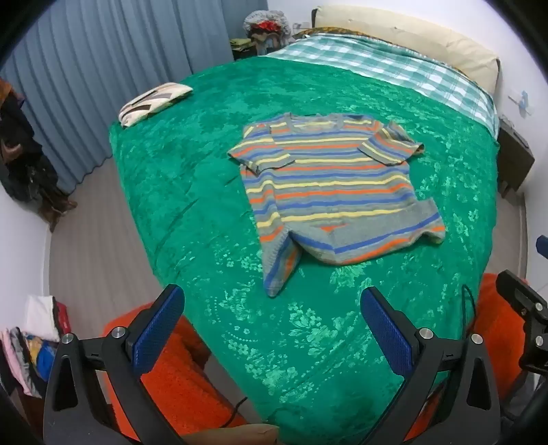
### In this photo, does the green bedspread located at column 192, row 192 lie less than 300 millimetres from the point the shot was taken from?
No

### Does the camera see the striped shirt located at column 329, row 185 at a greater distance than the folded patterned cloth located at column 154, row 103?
No

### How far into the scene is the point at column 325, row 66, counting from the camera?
Depth: 90.5 centimetres.

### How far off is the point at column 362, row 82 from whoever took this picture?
71.1 centimetres from the camera.

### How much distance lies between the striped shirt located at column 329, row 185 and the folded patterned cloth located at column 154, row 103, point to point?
Roughly 87.1 centimetres.

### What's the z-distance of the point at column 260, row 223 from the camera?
Estimated at 32.1 centimetres.

